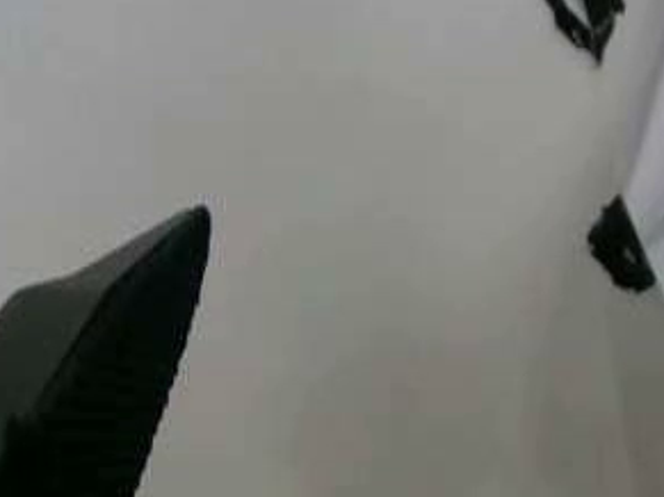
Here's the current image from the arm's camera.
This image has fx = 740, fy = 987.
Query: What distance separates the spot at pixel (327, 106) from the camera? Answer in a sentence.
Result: Judging by eye, the spot at pixel (327, 106) is 46.8 centimetres from the camera.
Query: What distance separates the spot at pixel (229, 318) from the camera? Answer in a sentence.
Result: Judging by eye, the spot at pixel (229, 318) is 48.9 centimetres from the camera.
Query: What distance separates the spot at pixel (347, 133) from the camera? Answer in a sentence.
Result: Judging by eye, the spot at pixel (347, 133) is 47.0 centimetres from the camera.
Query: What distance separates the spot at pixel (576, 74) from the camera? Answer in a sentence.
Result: Judging by eye, the spot at pixel (576, 74) is 46.5 centimetres from the camera.
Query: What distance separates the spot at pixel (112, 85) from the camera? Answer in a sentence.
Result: Judging by eye, the spot at pixel (112, 85) is 46.4 centimetres from the camera.
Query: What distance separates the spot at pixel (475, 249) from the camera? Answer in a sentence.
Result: Judging by eye, the spot at pixel (475, 249) is 48.3 centimetres from the camera.
